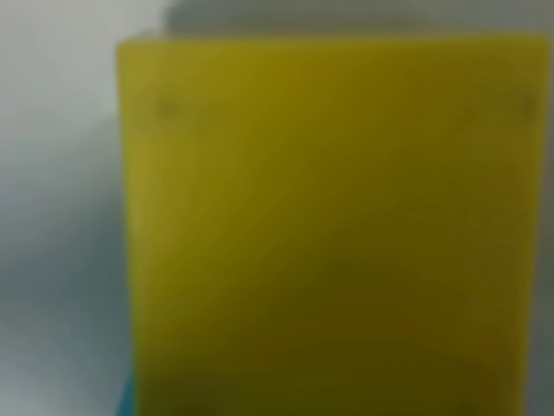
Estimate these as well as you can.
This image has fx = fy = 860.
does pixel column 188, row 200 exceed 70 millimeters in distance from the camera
Yes.
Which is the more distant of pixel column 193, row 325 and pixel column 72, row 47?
Pixel column 72, row 47.
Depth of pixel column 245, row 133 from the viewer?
~93 millimeters.
